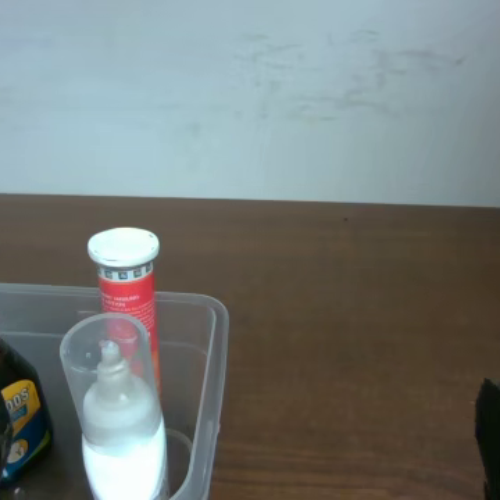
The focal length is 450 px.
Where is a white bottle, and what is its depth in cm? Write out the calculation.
Pixel: (122, 422)
Edge pixels: (81, 422), (161, 418)
Span in the image = sqrt((161 - 81)^2 + (422 - 418)^2) = 80 px
Physical span: about 3.0 cm
Depth = focal length * physical span / span in the image = 450 * 3.0 / 80 = 16.9 cm
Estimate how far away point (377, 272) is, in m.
0.462
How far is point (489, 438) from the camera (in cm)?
8.2
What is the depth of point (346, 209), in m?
0.601
